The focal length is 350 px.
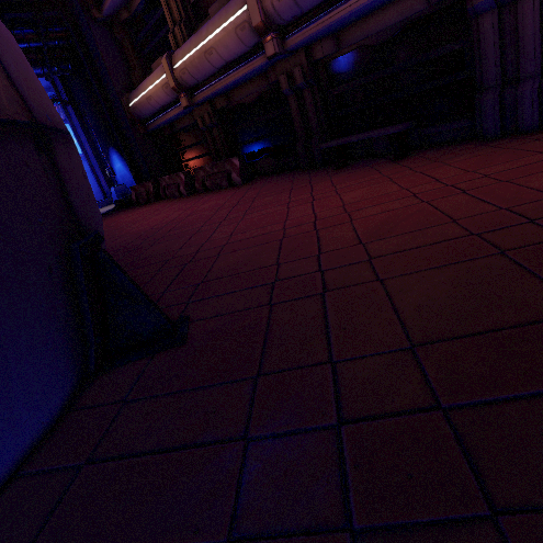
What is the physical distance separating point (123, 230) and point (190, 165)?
8134 millimetres

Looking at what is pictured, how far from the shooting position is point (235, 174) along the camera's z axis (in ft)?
37.7

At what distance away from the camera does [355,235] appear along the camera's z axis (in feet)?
12.5

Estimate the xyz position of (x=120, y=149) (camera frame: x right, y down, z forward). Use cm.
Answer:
(-845, -680, 1961)

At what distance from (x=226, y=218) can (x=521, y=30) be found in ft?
19.2

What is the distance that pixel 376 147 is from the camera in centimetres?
856

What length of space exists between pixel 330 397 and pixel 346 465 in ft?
1.25

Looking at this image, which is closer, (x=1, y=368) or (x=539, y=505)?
(x=539, y=505)

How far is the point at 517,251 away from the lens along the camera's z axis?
8.17ft

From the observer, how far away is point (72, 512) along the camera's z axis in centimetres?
157

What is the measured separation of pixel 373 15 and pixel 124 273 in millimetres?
8029

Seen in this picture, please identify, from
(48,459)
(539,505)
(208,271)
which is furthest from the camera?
(208,271)

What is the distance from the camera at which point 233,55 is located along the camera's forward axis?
987 centimetres

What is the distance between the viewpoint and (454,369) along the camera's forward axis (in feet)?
5.48

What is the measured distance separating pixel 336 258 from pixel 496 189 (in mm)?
2062

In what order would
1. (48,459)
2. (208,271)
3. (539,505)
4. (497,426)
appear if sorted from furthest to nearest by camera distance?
1. (208,271)
2. (48,459)
3. (497,426)
4. (539,505)

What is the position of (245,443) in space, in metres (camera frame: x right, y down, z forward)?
(-0.12, 0.80, 1.63)

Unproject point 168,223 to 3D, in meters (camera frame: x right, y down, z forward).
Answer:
(-2.50, -1.17, 8.53)

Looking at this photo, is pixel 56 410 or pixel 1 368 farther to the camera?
pixel 56 410

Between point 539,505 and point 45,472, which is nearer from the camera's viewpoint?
point 539,505

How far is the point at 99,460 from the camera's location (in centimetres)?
182

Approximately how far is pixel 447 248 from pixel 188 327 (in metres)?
2.23

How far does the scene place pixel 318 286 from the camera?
291cm
